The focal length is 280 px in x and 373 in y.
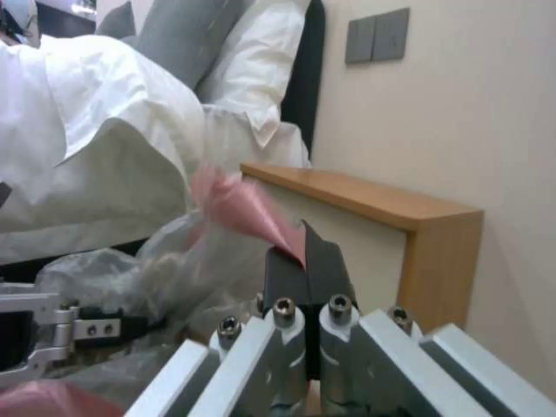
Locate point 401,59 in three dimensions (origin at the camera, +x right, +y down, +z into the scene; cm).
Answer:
(30.8, -28.1, 69.9)

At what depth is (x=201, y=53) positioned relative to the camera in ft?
2.41

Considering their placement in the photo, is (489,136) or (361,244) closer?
(361,244)

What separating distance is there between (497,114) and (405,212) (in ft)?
1.17

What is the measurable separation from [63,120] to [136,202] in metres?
0.14

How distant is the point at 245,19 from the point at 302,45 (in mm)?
176

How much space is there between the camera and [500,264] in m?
0.56

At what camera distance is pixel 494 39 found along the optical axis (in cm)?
55.9

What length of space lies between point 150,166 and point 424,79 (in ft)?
2.04

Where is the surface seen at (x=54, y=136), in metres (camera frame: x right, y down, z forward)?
(-0.340, -0.083, 0.421)

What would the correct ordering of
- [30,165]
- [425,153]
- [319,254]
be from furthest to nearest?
[425,153] → [30,165] → [319,254]

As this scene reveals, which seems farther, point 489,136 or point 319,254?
point 489,136

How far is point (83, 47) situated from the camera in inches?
17.44

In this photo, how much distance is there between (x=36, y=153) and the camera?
40.8 cm

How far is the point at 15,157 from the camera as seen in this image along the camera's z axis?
0.39 meters

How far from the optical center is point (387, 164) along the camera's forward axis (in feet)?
2.40

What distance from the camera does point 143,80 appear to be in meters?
0.43

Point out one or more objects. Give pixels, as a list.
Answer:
- bag (242,205)
